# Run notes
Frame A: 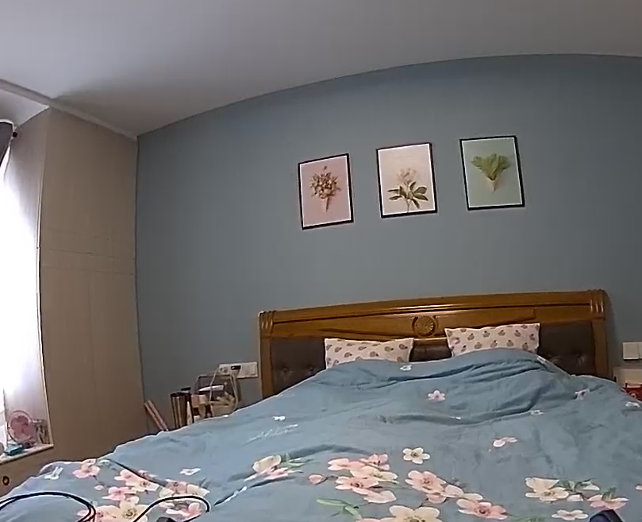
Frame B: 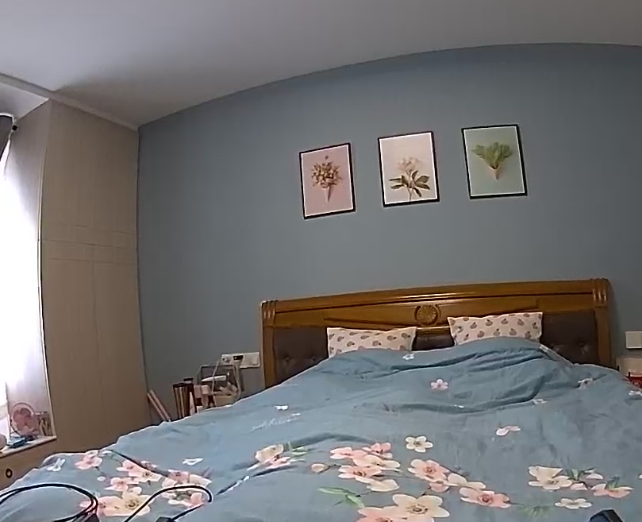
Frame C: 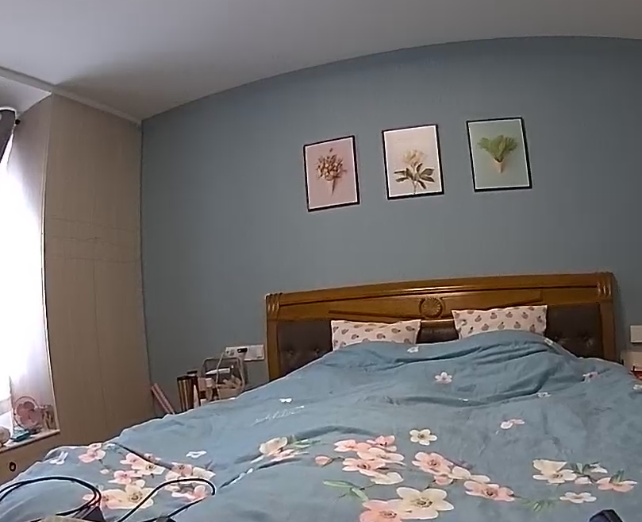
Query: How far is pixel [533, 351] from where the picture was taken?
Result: 183 cm.
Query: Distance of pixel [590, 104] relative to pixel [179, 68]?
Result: 226 cm.
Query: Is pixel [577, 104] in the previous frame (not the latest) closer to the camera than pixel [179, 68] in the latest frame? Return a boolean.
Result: True
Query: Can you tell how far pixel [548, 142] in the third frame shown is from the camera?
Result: 230 cm.
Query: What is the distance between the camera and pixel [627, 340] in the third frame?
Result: 205 cm.
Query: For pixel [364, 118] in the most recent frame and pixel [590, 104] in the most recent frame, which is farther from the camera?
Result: Pixel [364, 118] in the most recent frame.
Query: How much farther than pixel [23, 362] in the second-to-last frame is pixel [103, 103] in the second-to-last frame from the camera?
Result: 46 cm.
